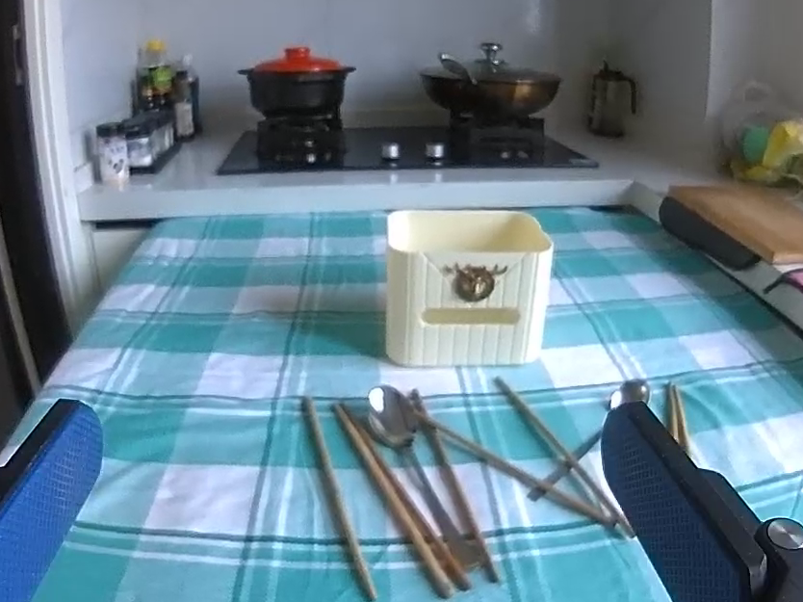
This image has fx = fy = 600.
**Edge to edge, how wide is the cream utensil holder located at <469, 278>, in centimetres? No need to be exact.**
Approximately 16 cm

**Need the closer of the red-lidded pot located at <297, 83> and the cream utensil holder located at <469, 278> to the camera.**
The cream utensil holder

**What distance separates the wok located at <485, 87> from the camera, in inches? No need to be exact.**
Approximately 45 in

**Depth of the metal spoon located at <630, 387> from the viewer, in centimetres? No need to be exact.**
Approximately 50 cm

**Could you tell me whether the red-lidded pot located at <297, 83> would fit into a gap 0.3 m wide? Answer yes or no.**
Yes

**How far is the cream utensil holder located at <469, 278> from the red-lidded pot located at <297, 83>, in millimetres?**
Approximately 757 mm

